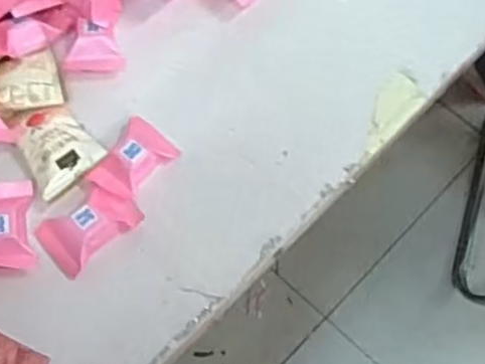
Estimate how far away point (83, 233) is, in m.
0.381
